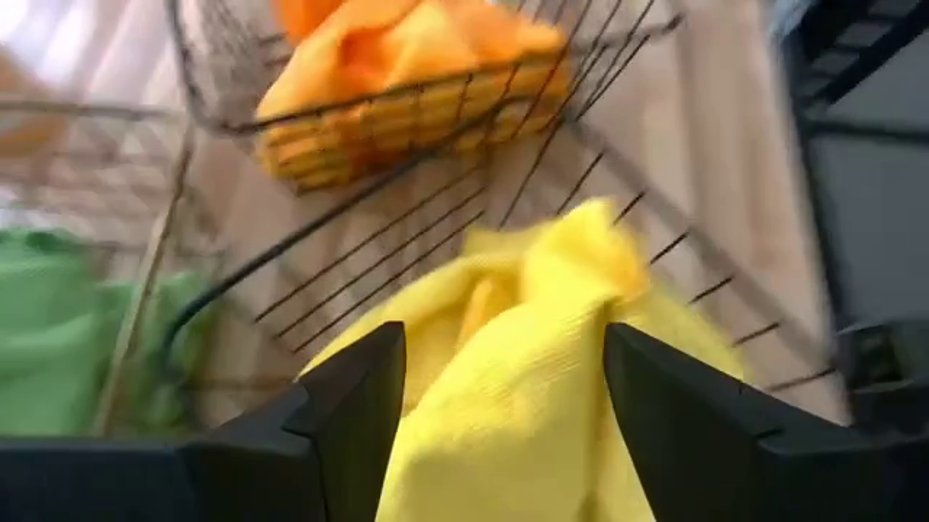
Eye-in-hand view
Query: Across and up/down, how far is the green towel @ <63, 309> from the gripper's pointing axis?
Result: 20.2 cm to the left, then 4.0 cm down.
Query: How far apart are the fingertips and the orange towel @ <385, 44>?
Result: ~25.0 cm.
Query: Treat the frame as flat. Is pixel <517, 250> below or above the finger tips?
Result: Above.
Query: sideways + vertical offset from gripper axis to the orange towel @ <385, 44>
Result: 6.3 cm to the left, then 8.5 cm up.
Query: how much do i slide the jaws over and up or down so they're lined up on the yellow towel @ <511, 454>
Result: 0.7 cm to the right, then 7.7 cm down.
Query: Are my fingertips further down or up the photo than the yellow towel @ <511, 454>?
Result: Up.
